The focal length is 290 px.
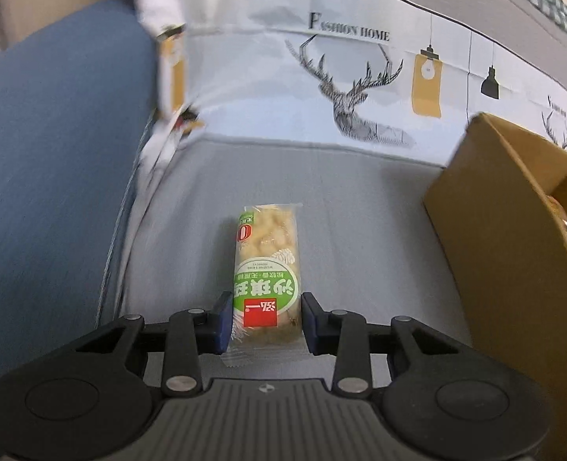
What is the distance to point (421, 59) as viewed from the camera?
386 millimetres

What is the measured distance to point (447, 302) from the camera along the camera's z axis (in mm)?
234

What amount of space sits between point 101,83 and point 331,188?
23.6cm

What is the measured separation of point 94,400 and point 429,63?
0.555m

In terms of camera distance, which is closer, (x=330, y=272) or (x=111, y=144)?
(x=111, y=144)

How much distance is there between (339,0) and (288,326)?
445 millimetres

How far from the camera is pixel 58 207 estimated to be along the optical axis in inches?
4.50

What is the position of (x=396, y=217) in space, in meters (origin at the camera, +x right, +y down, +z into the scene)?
(0.117, -0.013, 0.287)

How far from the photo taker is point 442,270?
0.255m

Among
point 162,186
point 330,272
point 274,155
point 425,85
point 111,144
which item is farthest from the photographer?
point 425,85

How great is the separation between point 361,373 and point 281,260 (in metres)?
0.092

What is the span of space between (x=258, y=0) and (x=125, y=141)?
0.293 meters

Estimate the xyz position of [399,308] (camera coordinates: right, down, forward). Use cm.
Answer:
(9.7, 6.5, 22.4)

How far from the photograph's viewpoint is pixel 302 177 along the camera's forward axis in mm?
302

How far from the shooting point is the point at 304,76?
1.274 feet

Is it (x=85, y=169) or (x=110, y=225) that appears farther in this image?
(x=110, y=225)

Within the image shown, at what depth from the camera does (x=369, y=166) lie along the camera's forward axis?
33.2 cm

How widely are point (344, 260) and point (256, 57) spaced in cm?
31.2

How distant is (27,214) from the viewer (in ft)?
0.298

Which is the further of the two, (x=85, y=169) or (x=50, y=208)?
(x=85, y=169)

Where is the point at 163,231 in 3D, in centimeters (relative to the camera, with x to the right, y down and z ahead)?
(-10.4, 0.1, 23.9)

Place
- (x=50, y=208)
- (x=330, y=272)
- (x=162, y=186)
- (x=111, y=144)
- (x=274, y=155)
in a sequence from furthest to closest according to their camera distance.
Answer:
(x=274, y=155), (x=162, y=186), (x=330, y=272), (x=111, y=144), (x=50, y=208)

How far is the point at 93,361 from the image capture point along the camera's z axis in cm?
6.0
